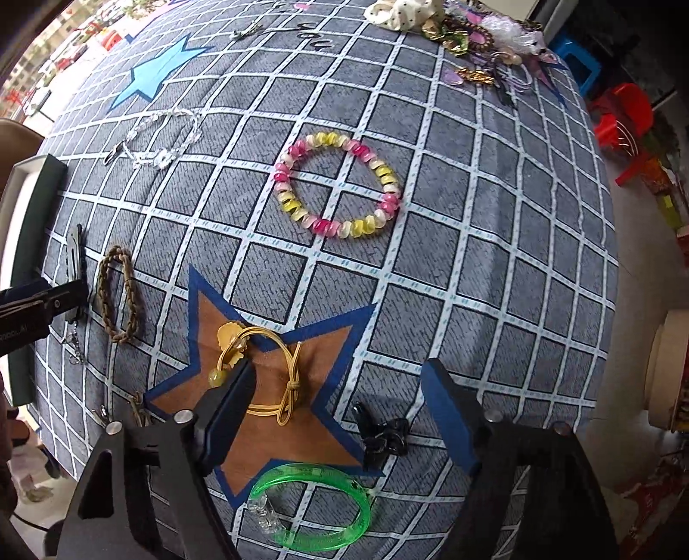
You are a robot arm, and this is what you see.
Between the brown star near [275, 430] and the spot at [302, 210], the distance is 0.124 meters.
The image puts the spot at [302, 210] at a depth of 0.136 meters.
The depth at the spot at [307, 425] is 0.134 meters.
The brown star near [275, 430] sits 0.134 meters from the camera.
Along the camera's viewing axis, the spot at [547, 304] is 0.142 meters out.
